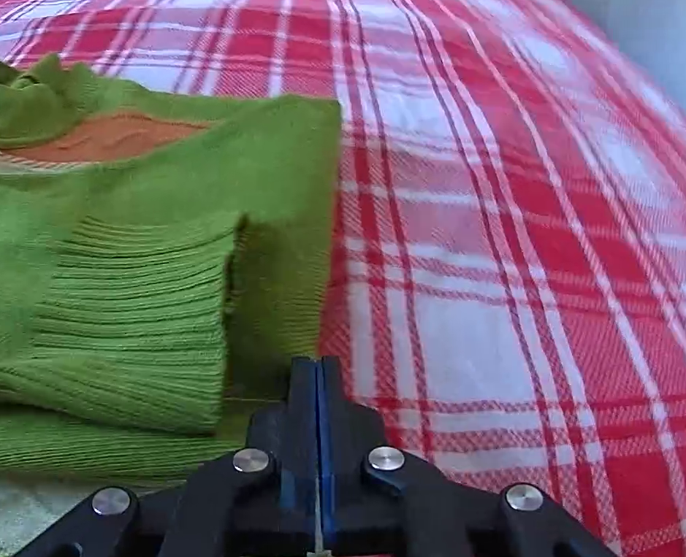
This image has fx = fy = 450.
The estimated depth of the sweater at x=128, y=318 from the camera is 11.2 centimetres.
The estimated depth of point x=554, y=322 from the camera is 16.9 centimetres.
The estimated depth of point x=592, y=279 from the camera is 18.9 centimetres.
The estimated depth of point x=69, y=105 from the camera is 19.8 centimetres.
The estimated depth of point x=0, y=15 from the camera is 29.8 centimetres.
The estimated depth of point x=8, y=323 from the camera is 10.7 centimetres.
